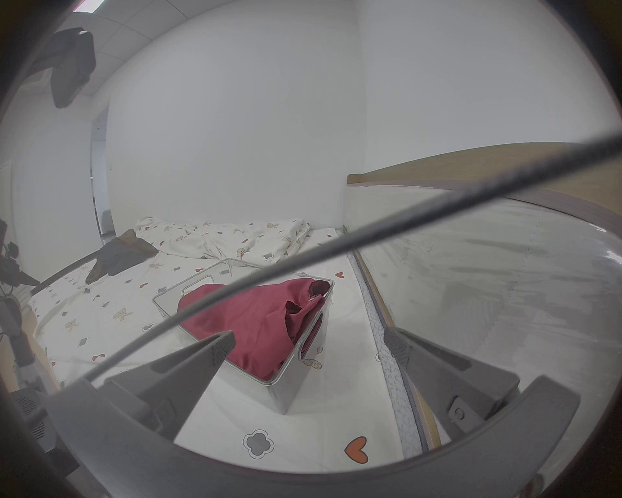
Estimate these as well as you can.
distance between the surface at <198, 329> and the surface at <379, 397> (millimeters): 326
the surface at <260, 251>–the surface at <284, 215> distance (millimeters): 618
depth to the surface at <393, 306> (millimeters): 355
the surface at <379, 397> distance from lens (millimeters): 225
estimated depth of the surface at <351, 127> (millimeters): 1060
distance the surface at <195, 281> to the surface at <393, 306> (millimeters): 470
